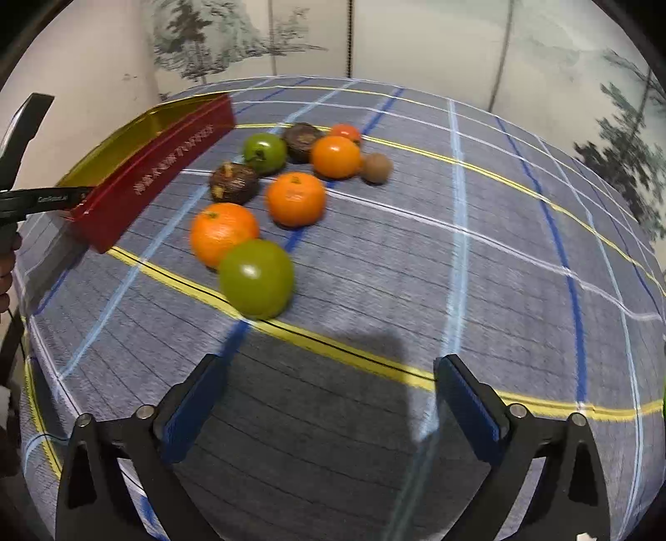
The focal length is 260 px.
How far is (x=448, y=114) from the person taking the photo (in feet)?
1.055

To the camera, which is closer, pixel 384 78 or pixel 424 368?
pixel 424 368

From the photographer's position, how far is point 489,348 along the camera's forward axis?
0.380 ft

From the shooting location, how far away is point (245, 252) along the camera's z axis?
0.359 ft

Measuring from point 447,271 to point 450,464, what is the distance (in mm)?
108

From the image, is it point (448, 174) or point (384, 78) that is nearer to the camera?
point (448, 174)

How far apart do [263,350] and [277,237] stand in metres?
0.073

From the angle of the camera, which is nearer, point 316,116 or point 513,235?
point 513,235

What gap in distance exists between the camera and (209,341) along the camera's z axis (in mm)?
119

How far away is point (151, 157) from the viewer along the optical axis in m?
0.170

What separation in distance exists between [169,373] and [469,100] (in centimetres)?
96.8

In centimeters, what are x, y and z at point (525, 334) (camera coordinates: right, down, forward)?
(11.6, 3.1, 11.8)

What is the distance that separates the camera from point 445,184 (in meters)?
0.196

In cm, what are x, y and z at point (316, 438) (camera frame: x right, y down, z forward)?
(-0.6, 6.7, 9.5)

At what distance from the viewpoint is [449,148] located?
9.42 inches

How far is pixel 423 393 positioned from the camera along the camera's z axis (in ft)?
0.347

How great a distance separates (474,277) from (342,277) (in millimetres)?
82
